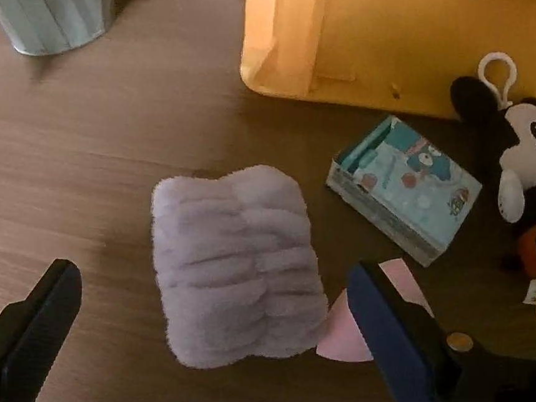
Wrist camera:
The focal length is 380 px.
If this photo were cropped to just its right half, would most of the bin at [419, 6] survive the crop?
Yes.
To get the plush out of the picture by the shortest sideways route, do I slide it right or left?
Right.
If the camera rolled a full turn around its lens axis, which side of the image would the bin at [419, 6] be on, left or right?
Right.
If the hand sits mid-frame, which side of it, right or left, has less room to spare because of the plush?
Right.
